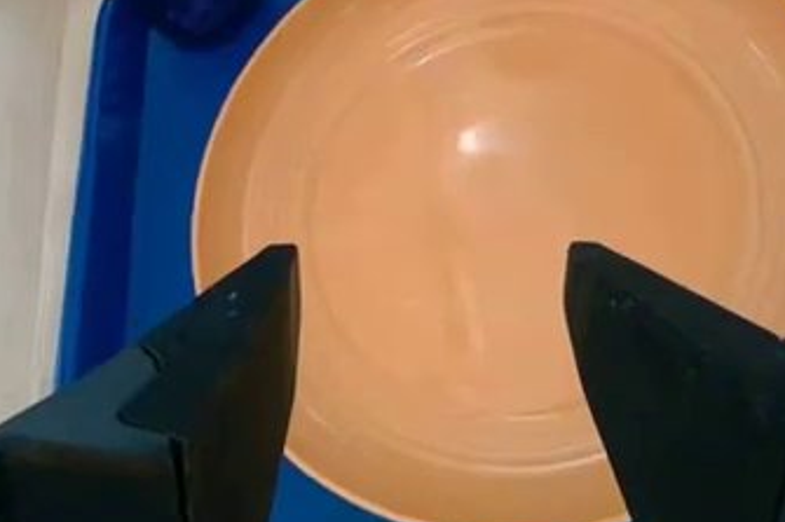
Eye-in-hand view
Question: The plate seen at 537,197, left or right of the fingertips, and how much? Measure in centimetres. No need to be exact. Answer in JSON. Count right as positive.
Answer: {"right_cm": 5}

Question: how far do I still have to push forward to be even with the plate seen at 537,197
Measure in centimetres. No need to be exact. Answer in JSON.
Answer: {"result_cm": 18}

